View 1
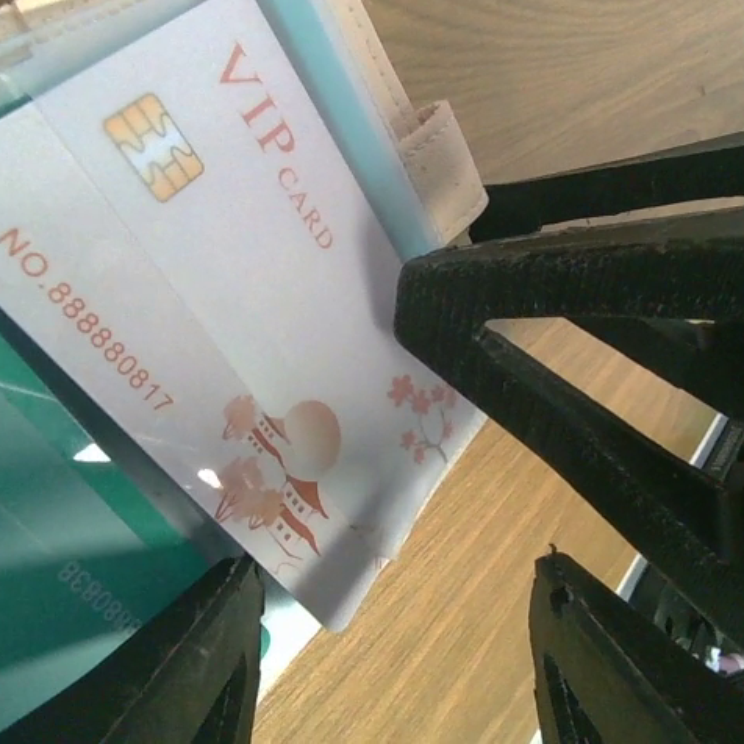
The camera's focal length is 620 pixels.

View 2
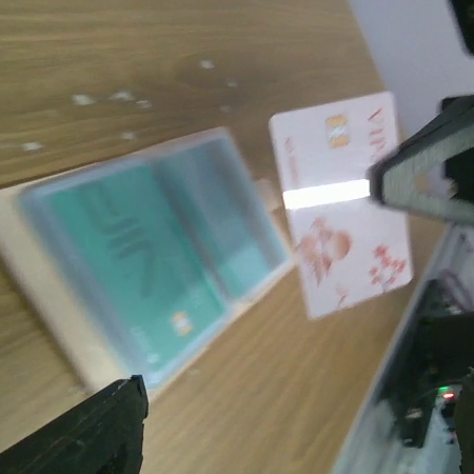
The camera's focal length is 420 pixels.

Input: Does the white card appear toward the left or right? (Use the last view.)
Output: right
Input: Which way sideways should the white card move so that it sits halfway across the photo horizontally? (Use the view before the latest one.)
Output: right
